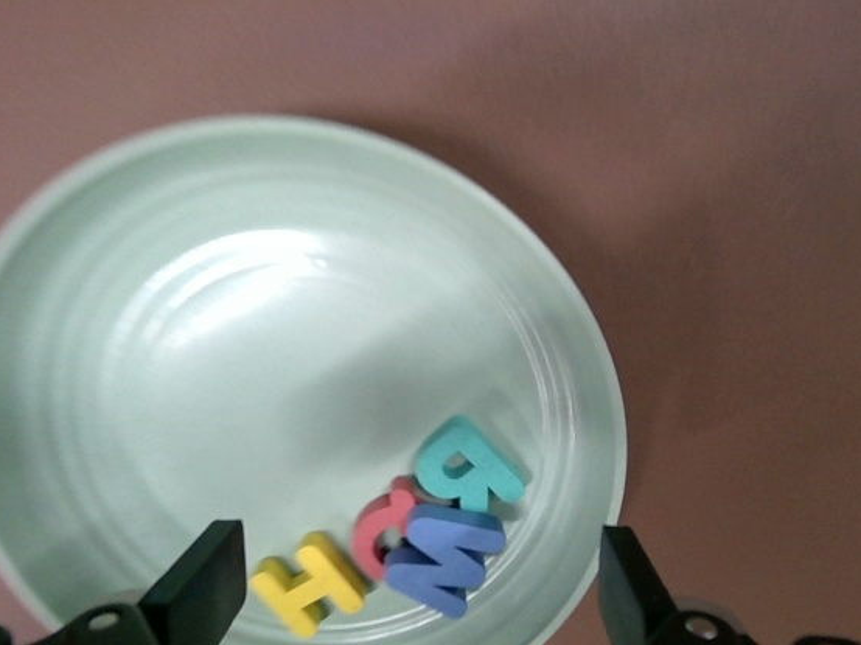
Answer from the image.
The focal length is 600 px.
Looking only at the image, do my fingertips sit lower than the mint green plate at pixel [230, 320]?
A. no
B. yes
B
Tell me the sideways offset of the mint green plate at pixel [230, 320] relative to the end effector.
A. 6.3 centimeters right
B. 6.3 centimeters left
B
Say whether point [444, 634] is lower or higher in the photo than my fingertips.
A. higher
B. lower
B
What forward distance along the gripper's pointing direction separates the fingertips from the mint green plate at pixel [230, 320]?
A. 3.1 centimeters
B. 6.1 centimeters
A
